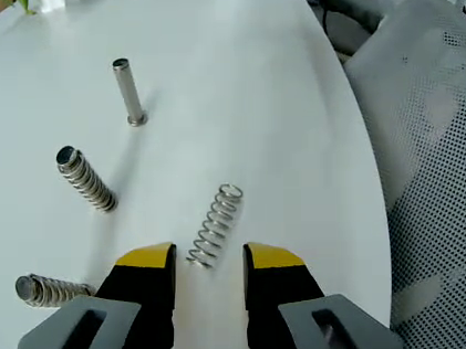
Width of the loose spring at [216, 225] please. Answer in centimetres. 1.7 centimetres
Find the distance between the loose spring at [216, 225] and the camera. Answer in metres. 0.135 metres
